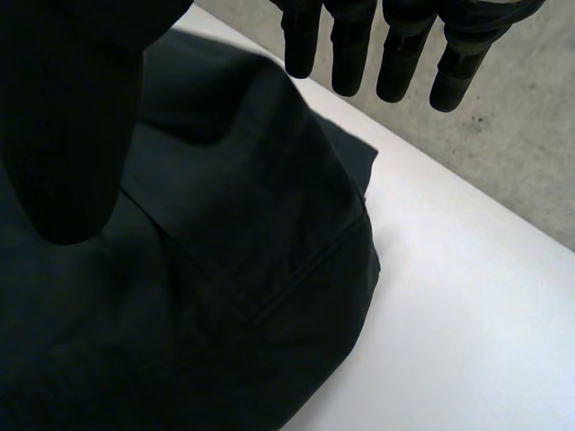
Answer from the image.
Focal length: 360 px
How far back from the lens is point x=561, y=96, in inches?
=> 16.6 inches
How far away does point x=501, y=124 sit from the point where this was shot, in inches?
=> 18.3 inches
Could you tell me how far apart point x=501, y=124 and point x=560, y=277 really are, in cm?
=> 21.6 centimeters
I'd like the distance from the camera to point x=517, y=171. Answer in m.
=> 0.467 meters
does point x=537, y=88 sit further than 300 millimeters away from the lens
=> yes
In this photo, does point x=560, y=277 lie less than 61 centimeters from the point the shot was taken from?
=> yes
